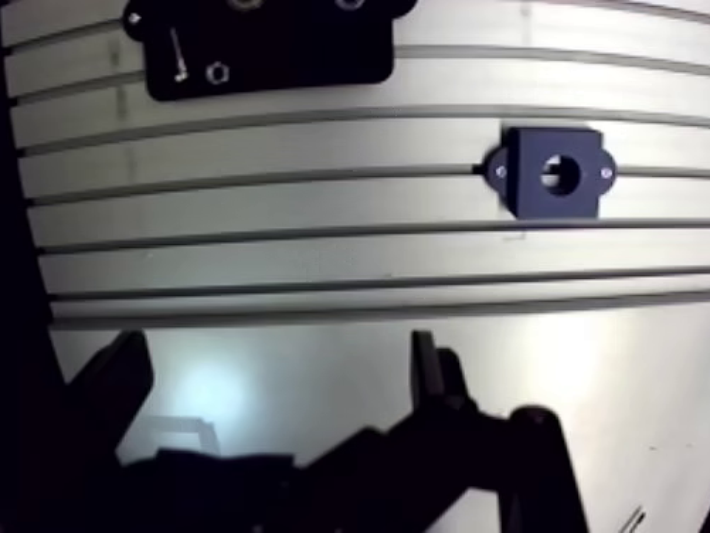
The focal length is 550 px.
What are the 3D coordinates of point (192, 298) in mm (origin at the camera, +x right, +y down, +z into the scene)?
(-152, 29, 491)

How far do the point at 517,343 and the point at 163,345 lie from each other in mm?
336

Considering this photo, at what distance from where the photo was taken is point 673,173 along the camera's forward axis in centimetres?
44.2

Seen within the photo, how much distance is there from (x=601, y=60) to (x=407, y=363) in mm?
327

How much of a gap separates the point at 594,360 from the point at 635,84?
270 millimetres

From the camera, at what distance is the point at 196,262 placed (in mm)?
478

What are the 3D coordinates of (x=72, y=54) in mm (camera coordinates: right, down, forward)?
(-251, -189, 410)

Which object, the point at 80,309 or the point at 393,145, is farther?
the point at 80,309

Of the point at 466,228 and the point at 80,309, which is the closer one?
the point at 466,228

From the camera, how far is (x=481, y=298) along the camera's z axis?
0.49 m

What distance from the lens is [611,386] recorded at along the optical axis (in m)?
0.51

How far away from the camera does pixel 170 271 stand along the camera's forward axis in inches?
18.95

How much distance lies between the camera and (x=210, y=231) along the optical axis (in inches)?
18.37

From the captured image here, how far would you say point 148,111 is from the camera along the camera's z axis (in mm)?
429

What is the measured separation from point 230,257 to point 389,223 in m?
0.14

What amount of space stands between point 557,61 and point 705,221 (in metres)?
0.22

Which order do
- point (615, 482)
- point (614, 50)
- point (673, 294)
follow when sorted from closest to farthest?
point (614, 50) → point (673, 294) → point (615, 482)

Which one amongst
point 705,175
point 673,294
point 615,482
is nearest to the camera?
point 705,175

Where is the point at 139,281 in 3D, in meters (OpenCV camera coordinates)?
(-0.203, 0.013, 0.485)

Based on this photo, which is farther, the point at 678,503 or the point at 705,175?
the point at 678,503

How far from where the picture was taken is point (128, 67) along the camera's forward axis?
1.360 feet

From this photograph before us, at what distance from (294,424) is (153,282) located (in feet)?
0.64

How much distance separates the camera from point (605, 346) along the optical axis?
1.620 feet
